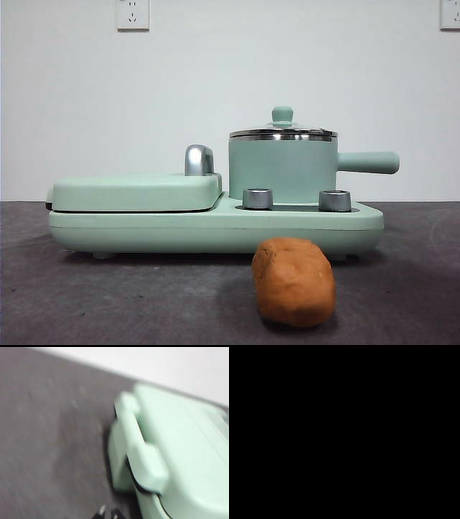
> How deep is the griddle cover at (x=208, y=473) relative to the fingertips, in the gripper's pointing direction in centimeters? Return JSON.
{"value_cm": 11.9}
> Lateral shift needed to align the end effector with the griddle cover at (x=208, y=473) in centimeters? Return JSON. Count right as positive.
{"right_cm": 9.2}
